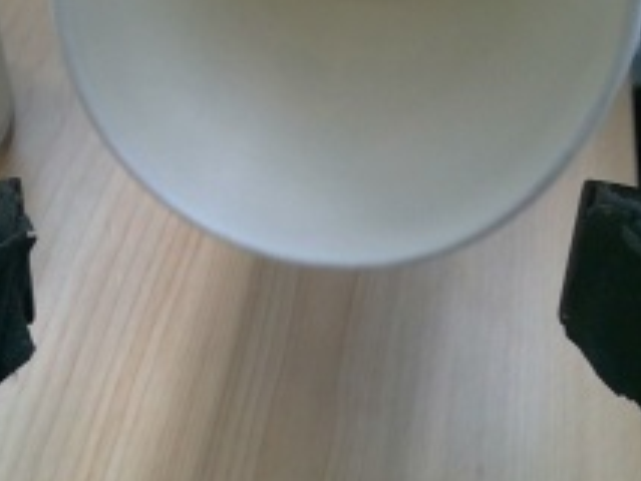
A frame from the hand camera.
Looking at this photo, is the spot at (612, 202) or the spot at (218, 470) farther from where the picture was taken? spot at (218, 470)
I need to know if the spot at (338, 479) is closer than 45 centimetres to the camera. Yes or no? yes
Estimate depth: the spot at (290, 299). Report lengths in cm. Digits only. 23.6
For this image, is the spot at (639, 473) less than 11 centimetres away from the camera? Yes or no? no
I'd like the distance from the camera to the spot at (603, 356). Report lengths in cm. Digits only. 9.2
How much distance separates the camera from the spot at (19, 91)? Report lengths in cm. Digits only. 23.8
